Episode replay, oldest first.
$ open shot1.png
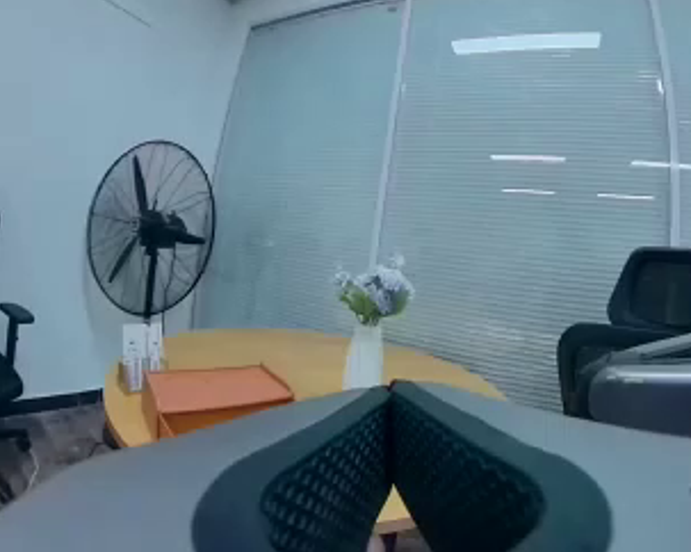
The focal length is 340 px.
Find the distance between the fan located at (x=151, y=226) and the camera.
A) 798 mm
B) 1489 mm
B
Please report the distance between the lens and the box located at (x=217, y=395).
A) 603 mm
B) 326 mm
A
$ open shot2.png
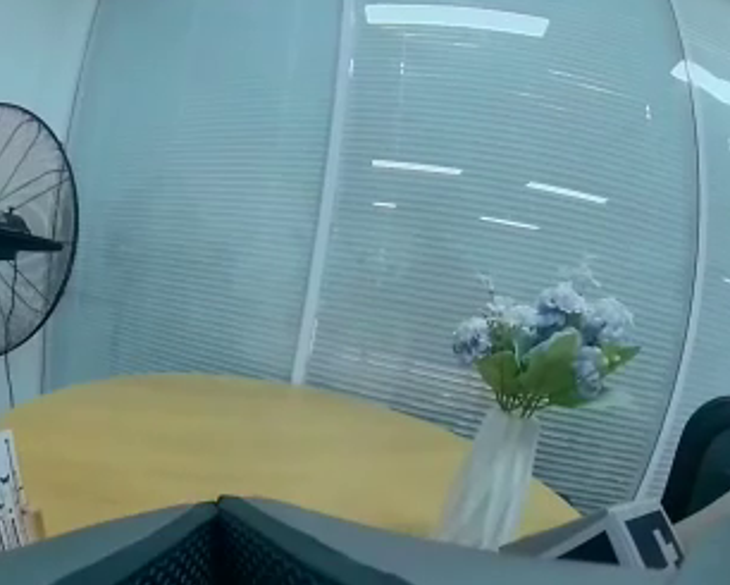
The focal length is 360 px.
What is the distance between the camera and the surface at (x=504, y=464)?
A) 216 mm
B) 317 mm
B
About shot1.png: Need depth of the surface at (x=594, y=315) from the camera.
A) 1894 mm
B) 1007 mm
B
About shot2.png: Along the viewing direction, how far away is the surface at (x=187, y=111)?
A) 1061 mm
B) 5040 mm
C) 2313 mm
A
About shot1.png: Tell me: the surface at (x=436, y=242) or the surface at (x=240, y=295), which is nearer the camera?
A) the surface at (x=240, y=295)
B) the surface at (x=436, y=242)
B
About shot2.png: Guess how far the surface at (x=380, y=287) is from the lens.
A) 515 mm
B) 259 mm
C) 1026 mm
C
